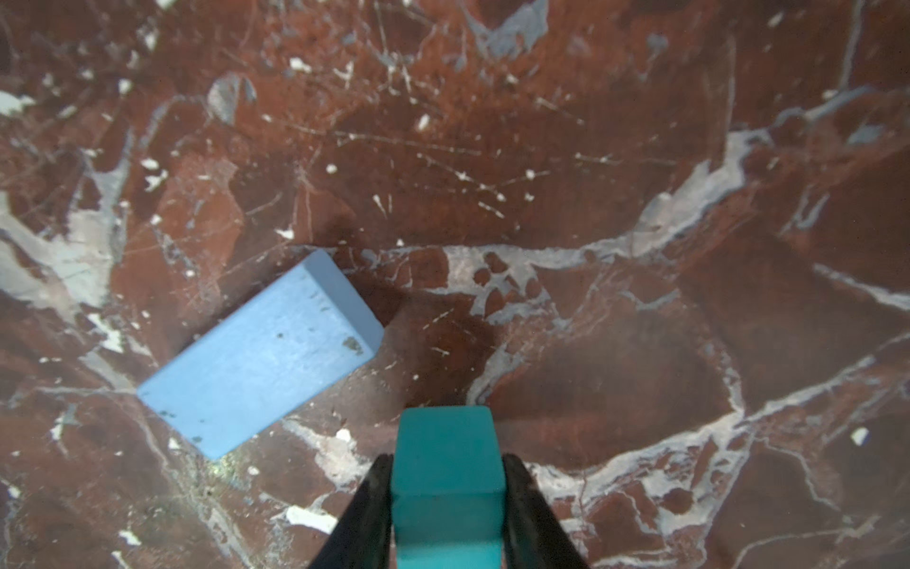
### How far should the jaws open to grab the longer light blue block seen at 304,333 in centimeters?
2.9 cm

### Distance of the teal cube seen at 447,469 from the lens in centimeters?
8.5 cm

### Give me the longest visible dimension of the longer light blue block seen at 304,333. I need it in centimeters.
6.3 cm

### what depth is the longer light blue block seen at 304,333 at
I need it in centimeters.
8.2 cm

